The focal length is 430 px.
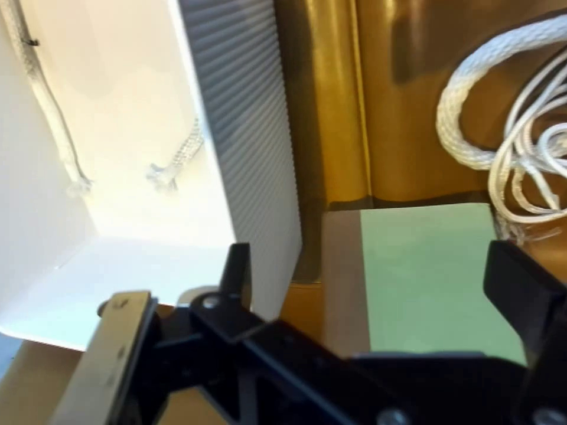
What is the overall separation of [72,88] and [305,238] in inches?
10.85

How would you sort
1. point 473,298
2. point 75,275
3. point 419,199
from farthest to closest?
1. point 75,275
2. point 419,199
3. point 473,298

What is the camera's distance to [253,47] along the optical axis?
29.6 centimetres

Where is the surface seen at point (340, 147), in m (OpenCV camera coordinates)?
(0.051, -0.058, 0.389)

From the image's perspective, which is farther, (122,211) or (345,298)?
(122,211)

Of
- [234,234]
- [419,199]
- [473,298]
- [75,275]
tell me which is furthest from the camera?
[75,275]

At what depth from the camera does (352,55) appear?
0.35 m

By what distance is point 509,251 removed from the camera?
0.470ft

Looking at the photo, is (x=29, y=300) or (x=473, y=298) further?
(x=29, y=300)

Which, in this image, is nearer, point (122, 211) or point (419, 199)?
point (419, 199)

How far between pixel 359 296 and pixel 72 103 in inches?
13.41

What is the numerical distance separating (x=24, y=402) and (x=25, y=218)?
183 millimetres

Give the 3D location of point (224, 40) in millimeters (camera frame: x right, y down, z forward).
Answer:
(-34, -99, 250)

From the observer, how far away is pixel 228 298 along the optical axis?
0.383ft

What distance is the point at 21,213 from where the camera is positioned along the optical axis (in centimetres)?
45.0

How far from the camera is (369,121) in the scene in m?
0.38

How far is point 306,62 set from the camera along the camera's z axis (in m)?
0.36

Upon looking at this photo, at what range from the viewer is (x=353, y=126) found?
14.89 inches

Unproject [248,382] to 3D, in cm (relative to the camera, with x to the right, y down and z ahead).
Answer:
(-0.8, 3.9, 9.8)

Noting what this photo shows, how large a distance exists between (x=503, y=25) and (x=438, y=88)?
6.1cm

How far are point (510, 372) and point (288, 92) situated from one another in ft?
1.05

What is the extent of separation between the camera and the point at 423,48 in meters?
0.34
